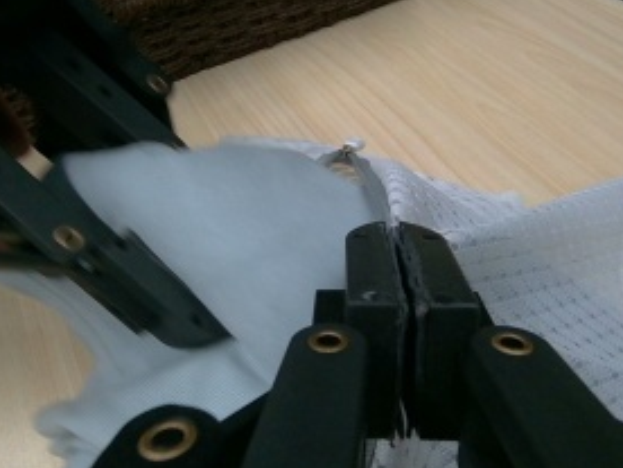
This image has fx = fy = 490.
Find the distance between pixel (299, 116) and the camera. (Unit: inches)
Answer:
The camera is 12.6 inches from pixel (299, 116).
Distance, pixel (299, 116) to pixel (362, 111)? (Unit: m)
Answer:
approx 0.041 metres
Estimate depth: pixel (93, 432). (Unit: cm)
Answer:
Looks like 19.9 centimetres.
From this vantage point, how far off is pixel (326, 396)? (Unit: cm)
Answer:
It's about 6.0 centimetres away.
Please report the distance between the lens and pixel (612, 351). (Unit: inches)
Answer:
Looks like 7.6 inches.
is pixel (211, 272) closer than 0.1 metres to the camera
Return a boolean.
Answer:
false
